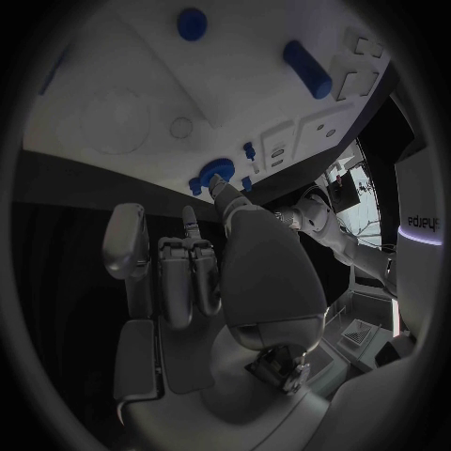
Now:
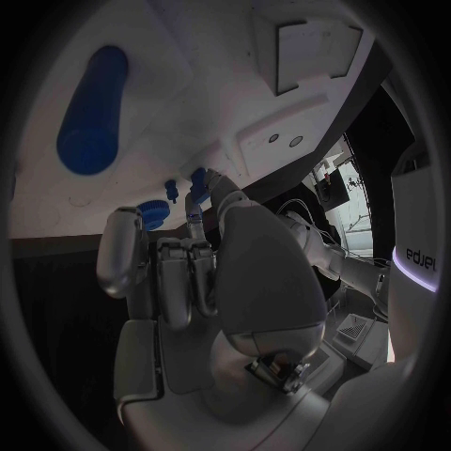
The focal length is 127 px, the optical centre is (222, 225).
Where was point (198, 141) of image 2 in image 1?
[283, 117]
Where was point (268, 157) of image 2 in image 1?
[309, 143]
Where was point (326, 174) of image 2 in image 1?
[338, 176]
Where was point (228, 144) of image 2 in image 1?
[294, 125]
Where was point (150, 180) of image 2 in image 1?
[240, 137]
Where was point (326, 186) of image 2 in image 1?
[337, 188]
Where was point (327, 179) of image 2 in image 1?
[339, 181]
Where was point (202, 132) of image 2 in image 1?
[287, 112]
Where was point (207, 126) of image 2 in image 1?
[291, 109]
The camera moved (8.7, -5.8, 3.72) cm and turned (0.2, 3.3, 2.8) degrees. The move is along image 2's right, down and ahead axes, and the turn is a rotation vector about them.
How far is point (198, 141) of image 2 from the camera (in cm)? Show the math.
Same point in image 1: (283, 117)
Lens distortion: too large to triangulate
Depth by eye ≈ 10.1 cm
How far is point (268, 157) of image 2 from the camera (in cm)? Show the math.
Same point in image 1: (309, 143)
Lens distortion: too large to triangulate
Depth by eye ≈ 16.9 cm
